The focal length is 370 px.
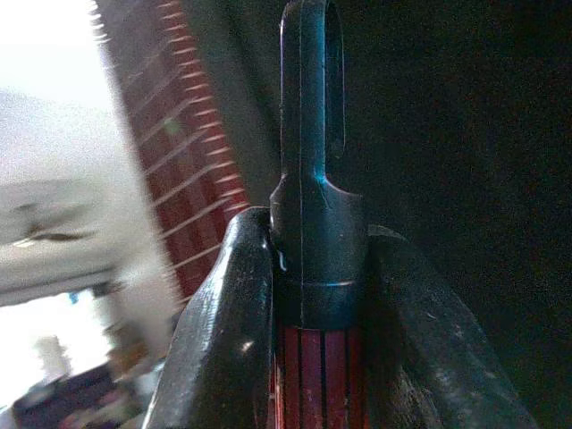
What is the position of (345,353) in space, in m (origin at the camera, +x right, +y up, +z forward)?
(0.011, -0.028, 0.072)

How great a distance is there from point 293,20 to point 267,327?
58 millimetres

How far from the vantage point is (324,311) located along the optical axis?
7.1cm

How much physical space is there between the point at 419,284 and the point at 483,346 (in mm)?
13

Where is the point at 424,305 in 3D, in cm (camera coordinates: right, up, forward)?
(2.3, -1.6, 6.0)

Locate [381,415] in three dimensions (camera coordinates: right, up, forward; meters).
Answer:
(0.017, -0.038, 0.067)

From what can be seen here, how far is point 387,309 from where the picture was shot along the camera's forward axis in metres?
0.063

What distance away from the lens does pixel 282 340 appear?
0.076m

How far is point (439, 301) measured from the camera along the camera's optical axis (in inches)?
2.41

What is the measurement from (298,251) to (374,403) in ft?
0.108

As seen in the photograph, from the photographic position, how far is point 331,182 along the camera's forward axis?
0.071 meters

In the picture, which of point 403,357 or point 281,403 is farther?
point 281,403

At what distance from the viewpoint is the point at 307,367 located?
74mm

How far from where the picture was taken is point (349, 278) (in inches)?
2.78

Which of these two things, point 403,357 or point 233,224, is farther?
point 233,224

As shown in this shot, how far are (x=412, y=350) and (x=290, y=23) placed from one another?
0.209 ft

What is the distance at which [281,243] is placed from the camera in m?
0.073

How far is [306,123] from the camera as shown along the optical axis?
2.74 inches
